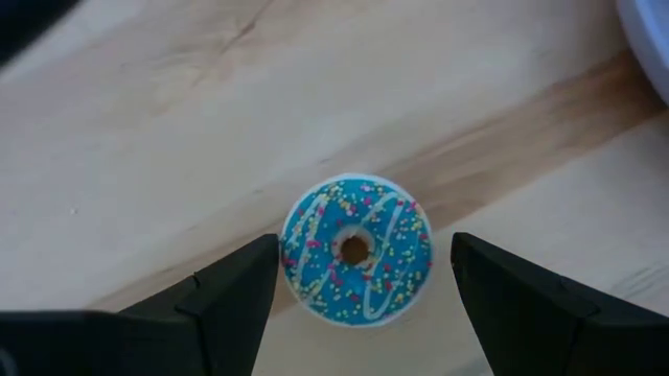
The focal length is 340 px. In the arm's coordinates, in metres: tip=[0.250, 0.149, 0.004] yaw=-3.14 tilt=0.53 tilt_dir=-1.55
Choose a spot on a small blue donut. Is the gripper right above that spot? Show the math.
Small blue donut: pixel (355, 251)
Where the gripper would land: (368, 250)
Error right in the picture: about -0.005 m
Error up in the picture: about 0.000 m
Picture right, in the arm's axes = (cos(yaw), sin(yaw)) = (cos(-3.14), sin(-3.14)) = (-1.000, -0.002)
Picture up, in the arm's axes = (-sin(yaw), cos(yaw)) = (0.002, -1.000)
Move = error right * picture right + error up * picture up = -0.005 * (-1.000, -0.002) + 0.000 * (0.002, -1.000) = (0.005, 0.000) m
New position = tip + move = (0.250, 0.149) + (0.005, 0.000) = (0.255, 0.149) m
Distance to move = sqrt(0.005^2 + 0.000^2) = 0.005 m
Lined up (within 0.02 m)? 0.005 < 0.02, so yes
